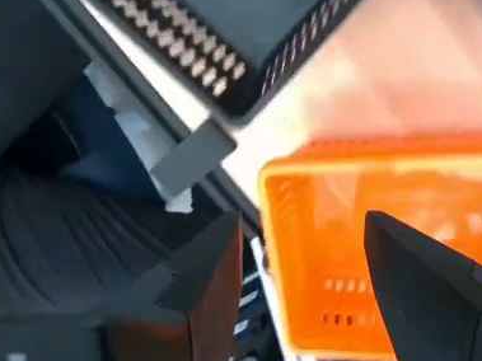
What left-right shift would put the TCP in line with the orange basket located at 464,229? 4.0 inches right.
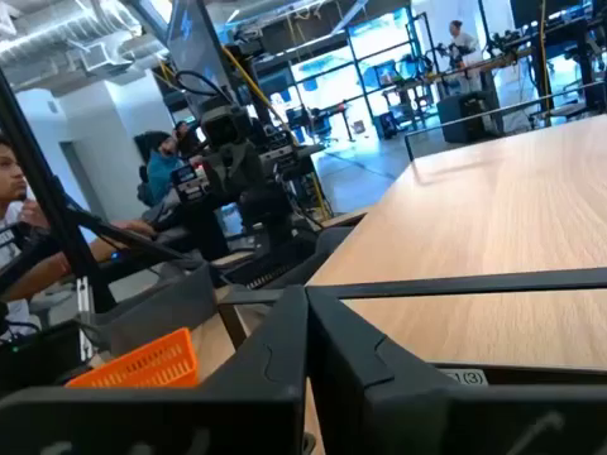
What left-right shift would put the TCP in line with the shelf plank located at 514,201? 7.1 inches right.
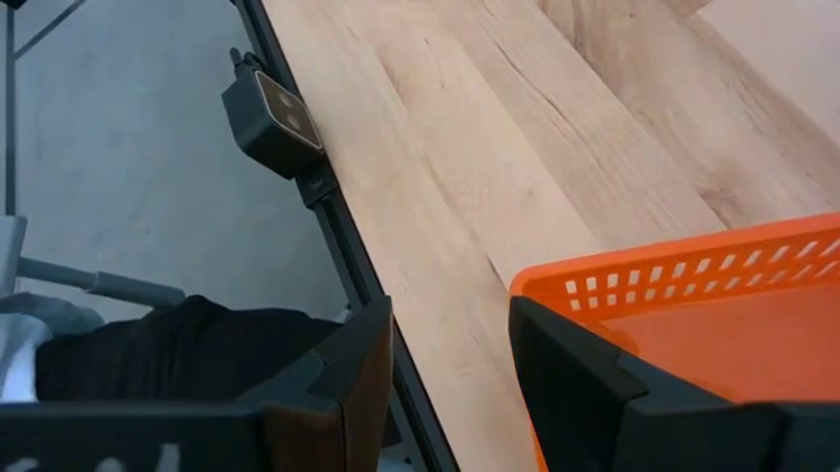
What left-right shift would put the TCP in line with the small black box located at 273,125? 3.4 inches left.
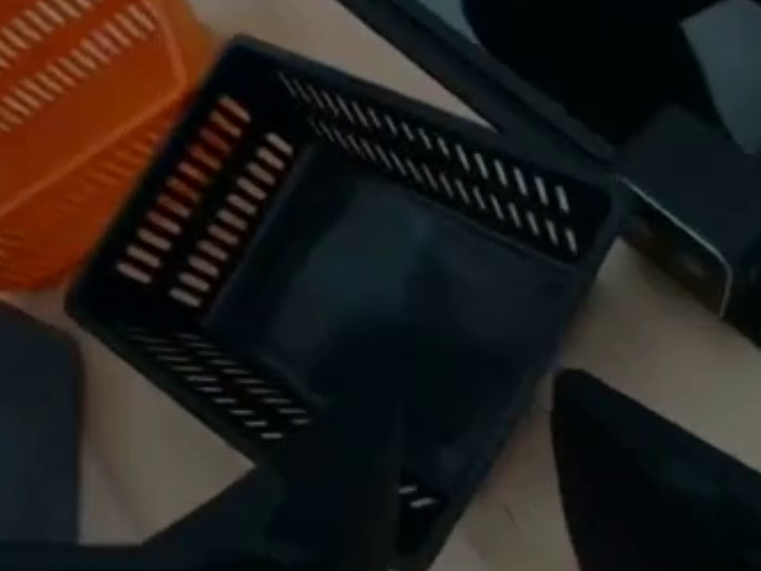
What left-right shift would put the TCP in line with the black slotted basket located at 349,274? 1.5 inches left.
